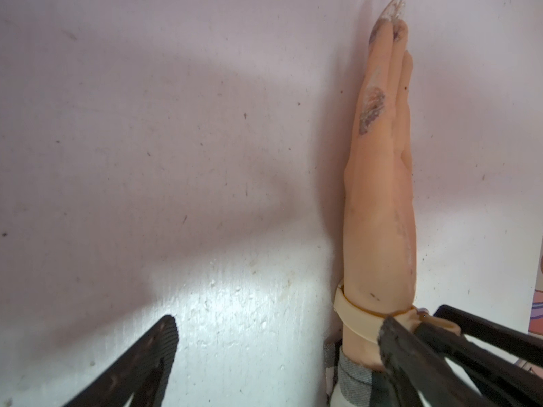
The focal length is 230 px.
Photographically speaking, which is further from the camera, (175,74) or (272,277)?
(272,277)

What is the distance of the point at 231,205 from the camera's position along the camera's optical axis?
0.121 meters

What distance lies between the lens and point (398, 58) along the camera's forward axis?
0.459 feet

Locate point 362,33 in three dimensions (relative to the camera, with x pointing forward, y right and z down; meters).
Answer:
(0.150, 0.061, -0.107)

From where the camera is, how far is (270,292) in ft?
0.461

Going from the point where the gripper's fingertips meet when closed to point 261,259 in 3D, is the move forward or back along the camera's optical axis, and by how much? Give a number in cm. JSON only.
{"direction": "forward", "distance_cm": 3.8}

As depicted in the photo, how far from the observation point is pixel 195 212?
0.112m

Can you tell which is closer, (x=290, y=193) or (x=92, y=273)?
(x=92, y=273)

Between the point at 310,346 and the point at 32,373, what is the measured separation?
145 mm

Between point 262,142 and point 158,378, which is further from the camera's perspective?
point 262,142

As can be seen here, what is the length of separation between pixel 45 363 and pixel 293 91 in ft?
0.530

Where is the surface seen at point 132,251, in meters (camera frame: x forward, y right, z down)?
(0.101, -0.061, 0.020)

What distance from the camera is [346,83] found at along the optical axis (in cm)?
14.8

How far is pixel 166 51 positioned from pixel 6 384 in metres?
0.136

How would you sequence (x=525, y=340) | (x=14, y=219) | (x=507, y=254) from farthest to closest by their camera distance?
(x=507, y=254) > (x=525, y=340) > (x=14, y=219)

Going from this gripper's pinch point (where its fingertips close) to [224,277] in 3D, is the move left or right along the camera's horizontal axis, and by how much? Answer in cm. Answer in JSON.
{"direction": "left", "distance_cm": 2.6}

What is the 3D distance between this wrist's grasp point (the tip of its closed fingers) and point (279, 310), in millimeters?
52

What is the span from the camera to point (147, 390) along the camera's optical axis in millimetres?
82

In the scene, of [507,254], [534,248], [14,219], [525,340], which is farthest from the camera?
[534,248]

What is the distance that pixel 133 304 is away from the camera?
0.342 feet

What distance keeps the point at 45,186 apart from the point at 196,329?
0.289 ft

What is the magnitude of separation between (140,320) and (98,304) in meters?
0.019

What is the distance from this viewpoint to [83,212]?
3.59 inches

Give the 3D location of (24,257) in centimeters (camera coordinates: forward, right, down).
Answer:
(8.5, -9.1, 1.9)

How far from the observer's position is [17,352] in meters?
0.087

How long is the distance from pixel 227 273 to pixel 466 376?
0.147m

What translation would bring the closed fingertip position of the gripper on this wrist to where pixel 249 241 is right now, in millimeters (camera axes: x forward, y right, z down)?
(33, -13, -29)
